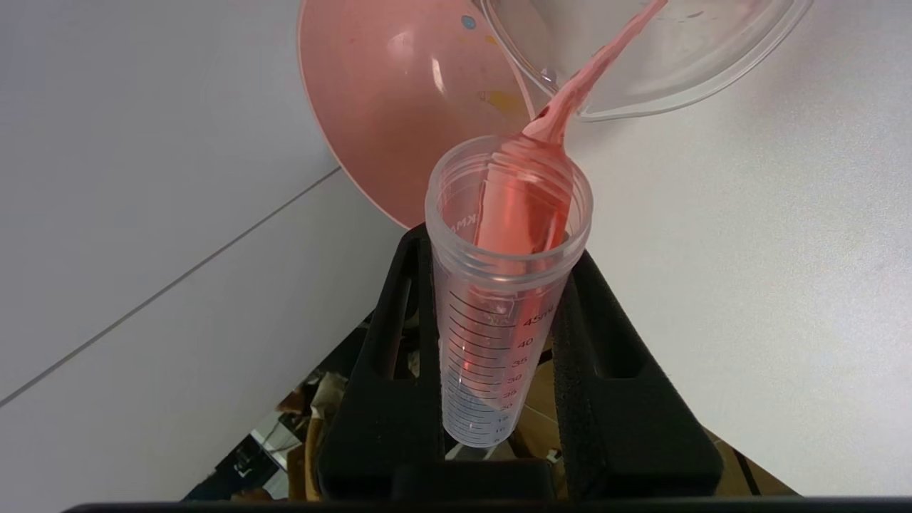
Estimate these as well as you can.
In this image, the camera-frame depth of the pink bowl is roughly 283 mm.
